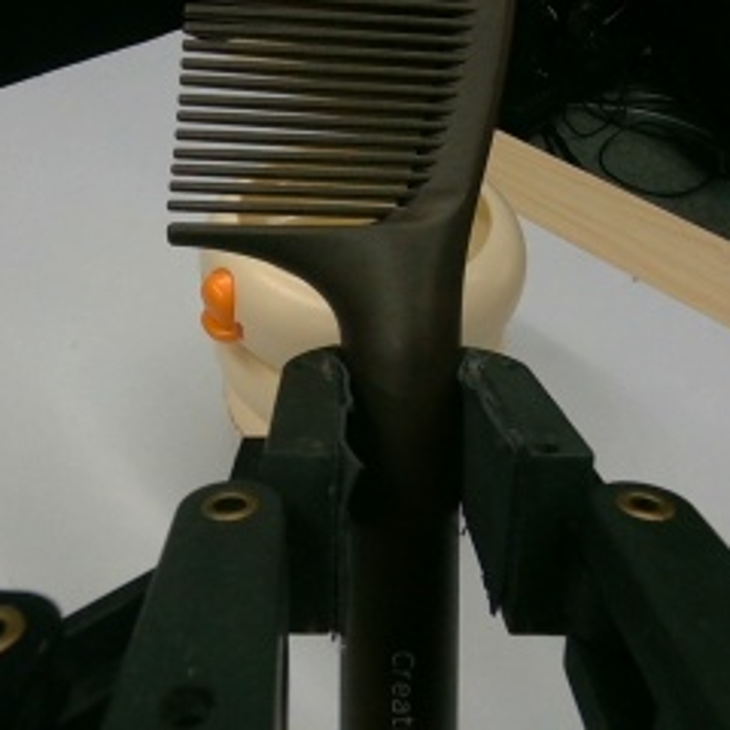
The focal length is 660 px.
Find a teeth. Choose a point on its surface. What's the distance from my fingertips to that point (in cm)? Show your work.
Where the fingertips would meet: at (398, 402), depth ≈ 11.2 cm
Teeth: at (320, 77), depth ≈ 9.6 cm
Ahead = object depth − fingertip depth = 9.6 − 11.2 = -1.6 cm
Right of the fingertips ≈ -1.2 cm
Down from the fingertips ≈ -4.8 cm
Distance = √(ahead² + right² + down²) = √((-1.6)² + (-1.2)² + (-4.8)²) = 5.2 cm
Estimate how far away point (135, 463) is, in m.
0.258
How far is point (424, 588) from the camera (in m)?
0.093
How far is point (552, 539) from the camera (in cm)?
7.5
